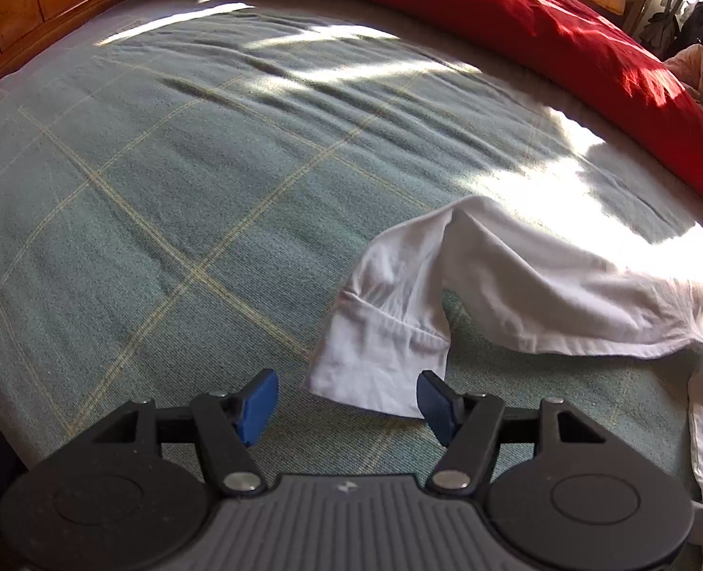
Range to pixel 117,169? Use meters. 0.252 m
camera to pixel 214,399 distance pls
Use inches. 3.8 in
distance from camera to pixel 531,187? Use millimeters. 310 mm
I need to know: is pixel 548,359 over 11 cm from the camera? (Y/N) Y
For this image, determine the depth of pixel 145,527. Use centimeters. 4.0 cm
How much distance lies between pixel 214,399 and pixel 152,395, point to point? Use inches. 4.6 in
